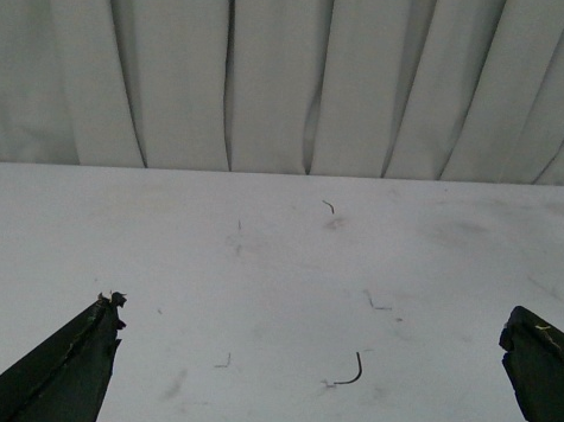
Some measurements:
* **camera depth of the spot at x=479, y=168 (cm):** 70
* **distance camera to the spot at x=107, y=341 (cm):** 9
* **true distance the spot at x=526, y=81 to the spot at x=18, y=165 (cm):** 70
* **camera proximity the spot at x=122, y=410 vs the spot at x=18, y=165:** spot at x=122, y=410
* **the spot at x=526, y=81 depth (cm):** 59
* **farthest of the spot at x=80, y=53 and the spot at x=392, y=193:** spot at x=392, y=193
